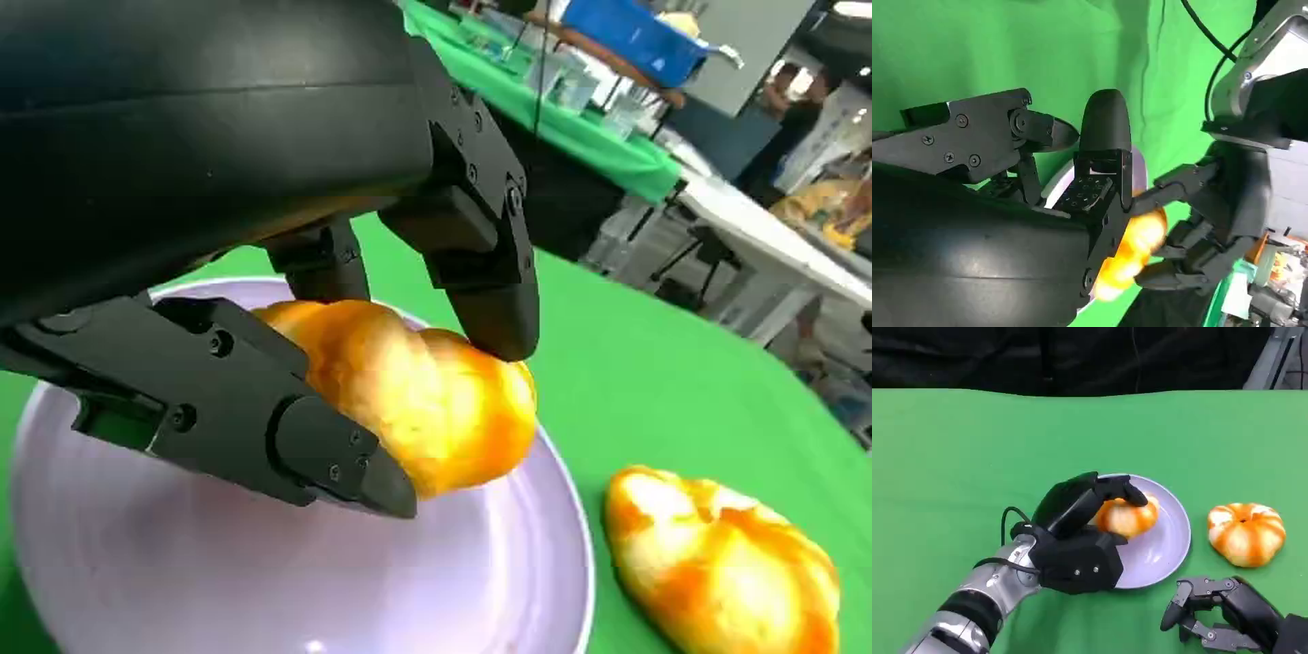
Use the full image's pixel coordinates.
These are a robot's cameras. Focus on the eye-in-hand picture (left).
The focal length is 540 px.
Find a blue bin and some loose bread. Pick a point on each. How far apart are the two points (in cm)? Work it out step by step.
Blue bin: pixel (639, 26), depth ≈ 84.0 cm
Loose bread: pixel (721, 564), depth ≈ 21.2 cm
Gap in the image plane ≈ 60.9 cm
Depth gap = 84.0 - 21.2 = 62.8 cm
Distance = sqrt(gap in the image plane^2 + depth gap^2) = sqrt(60.9^2 + 62.8^2) = 87.5 cm
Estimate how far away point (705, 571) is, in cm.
21.2
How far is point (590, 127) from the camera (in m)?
0.82
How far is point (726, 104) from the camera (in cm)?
108.4
